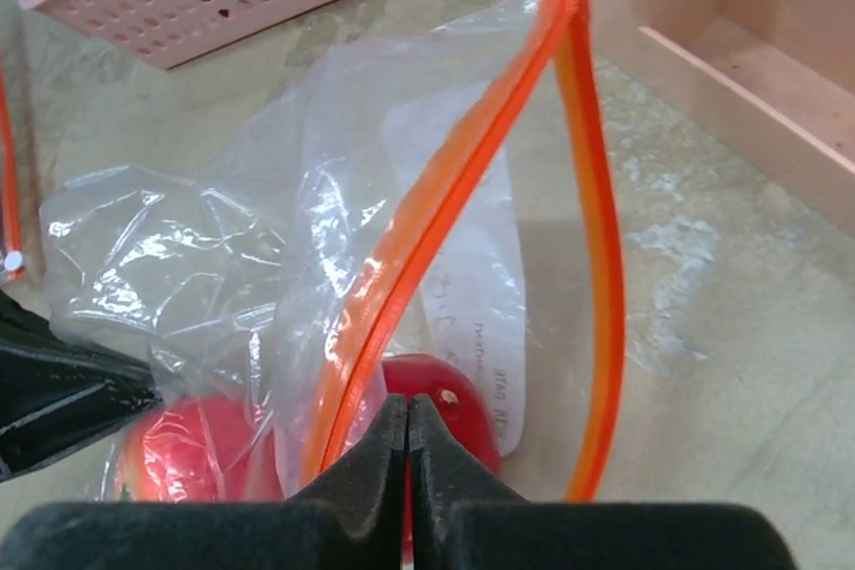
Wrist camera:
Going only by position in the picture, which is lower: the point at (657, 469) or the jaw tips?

The point at (657, 469).

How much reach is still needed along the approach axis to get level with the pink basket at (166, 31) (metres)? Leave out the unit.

0.269

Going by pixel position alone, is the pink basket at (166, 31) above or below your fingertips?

Above.

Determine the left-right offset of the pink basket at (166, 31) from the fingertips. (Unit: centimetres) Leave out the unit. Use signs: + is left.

14.5

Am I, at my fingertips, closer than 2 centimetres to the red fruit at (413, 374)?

No.

